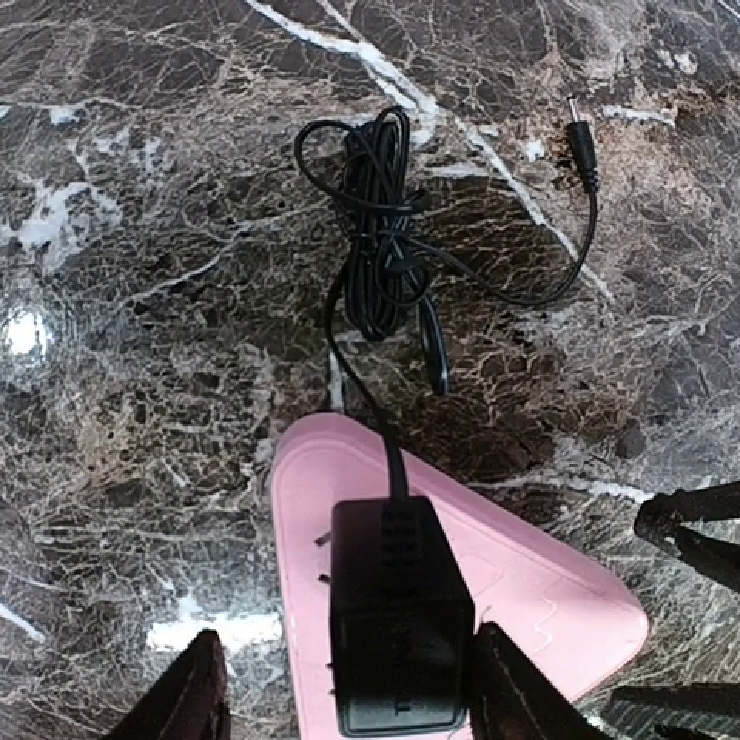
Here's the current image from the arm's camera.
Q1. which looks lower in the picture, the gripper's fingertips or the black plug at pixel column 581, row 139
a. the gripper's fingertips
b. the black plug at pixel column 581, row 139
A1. a

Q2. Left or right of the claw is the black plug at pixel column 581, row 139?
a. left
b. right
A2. b

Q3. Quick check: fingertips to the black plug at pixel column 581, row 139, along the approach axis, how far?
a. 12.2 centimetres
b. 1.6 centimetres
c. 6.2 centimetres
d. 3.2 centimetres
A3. a

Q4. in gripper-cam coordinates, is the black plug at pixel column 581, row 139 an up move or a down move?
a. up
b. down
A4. a

